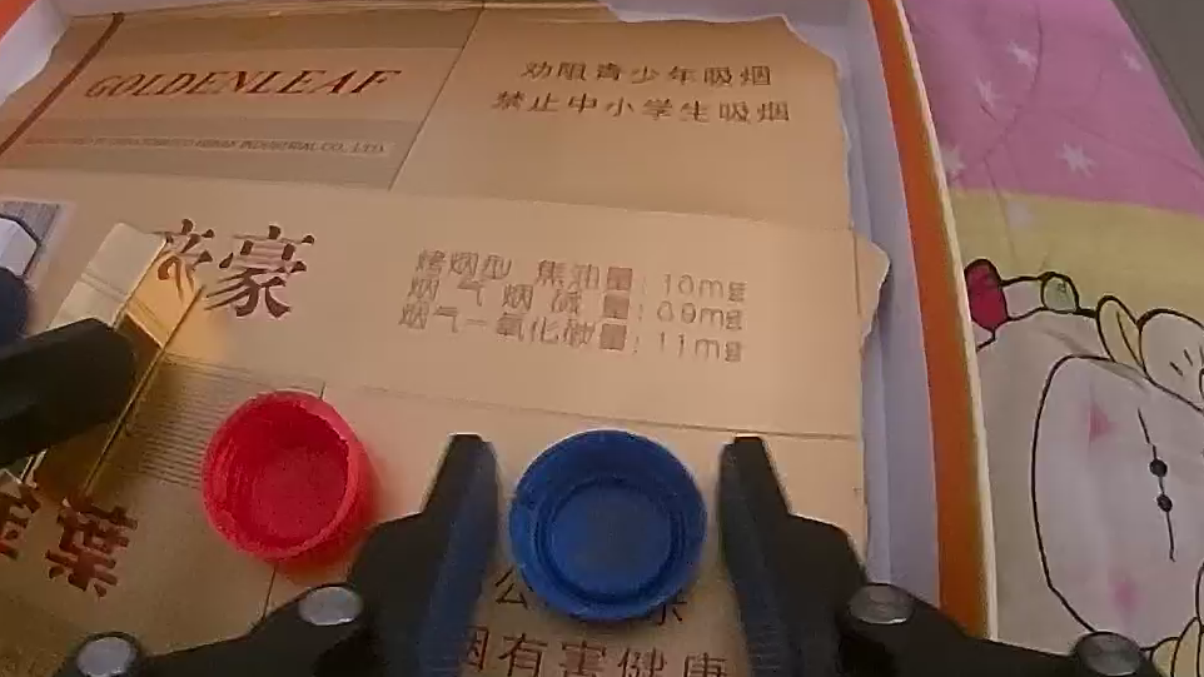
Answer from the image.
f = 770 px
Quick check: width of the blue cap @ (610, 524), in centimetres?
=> Just about 3.0cm.
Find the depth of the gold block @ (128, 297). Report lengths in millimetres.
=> I'd estimate 134mm.
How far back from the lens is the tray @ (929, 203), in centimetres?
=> I'd estimate 13.4cm.
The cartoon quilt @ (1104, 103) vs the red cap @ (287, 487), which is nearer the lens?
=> The red cap sits closer.
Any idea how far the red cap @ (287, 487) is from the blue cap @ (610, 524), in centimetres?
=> approx 5.8cm
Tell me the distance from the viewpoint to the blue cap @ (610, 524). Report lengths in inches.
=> Estimated at 4.6in.
